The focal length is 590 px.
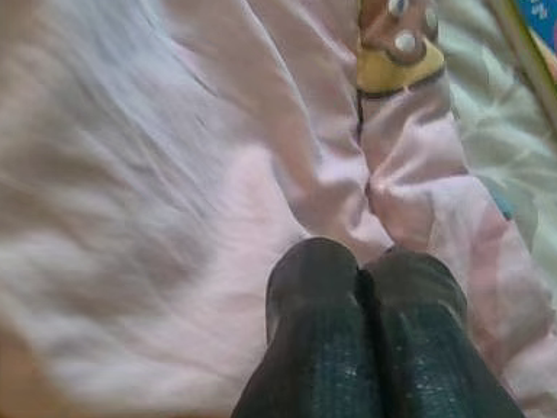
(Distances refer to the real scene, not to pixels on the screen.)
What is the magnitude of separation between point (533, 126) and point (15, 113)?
225 millimetres

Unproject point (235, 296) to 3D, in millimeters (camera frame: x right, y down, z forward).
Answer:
(-13, 27, 182)

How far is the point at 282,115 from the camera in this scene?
23.5 cm

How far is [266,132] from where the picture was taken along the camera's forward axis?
0.761 feet

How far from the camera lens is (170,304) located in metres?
0.17

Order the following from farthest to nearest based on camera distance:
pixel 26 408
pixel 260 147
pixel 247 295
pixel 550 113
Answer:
pixel 550 113
pixel 260 147
pixel 247 295
pixel 26 408

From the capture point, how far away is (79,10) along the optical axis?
0.17 m

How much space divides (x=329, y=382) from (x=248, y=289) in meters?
0.13

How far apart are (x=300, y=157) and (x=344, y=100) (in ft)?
0.12

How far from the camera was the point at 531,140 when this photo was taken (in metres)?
0.27

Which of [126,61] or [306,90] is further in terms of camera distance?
[306,90]

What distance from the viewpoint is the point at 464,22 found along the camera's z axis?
0.988 ft

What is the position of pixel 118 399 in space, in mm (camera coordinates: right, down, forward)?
(-41, 48, 148)

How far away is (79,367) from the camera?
147 millimetres

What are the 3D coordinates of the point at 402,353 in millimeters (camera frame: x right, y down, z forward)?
(14, 16, 64)

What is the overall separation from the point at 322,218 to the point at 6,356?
4.85 inches

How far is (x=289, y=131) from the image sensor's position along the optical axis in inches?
9.24

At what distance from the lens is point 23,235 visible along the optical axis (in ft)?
0.50

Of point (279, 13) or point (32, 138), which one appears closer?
point (32, 138)

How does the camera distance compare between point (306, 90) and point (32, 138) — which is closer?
point (32, 138)

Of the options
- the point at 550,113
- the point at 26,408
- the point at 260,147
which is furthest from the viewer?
the point at 550,113

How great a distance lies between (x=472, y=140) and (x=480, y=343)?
103 millimetres

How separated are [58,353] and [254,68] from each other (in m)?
0.13
